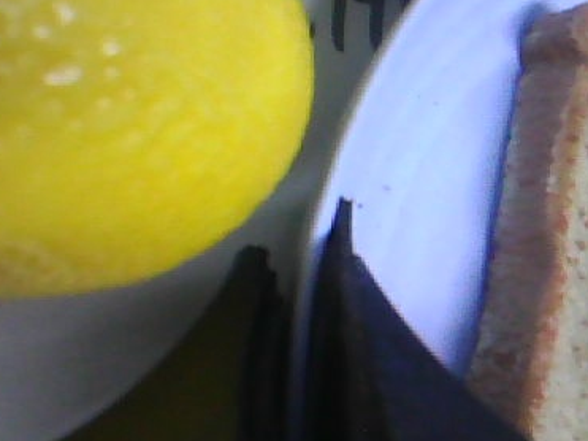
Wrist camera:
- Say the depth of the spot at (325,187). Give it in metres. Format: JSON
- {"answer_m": 0.126}
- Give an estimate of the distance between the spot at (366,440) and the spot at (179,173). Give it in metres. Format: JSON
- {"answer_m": 0.032}
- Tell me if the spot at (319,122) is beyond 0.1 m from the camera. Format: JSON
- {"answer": true}
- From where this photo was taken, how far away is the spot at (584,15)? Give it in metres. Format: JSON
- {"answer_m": 0.161}
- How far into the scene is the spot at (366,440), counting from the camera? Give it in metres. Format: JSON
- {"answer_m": 0.076}
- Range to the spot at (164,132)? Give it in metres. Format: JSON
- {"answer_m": 0.077}
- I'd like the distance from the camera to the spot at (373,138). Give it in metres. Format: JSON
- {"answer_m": 0.149}
